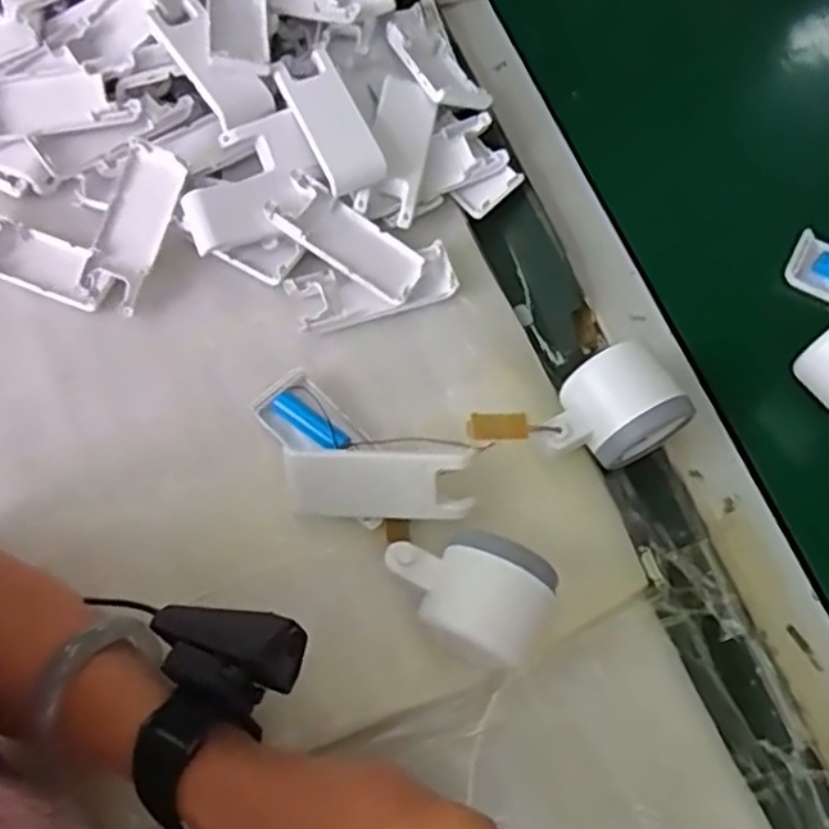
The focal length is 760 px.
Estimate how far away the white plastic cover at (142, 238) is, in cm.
47.7
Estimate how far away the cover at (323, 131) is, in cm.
48.4
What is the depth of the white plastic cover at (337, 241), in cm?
48.3
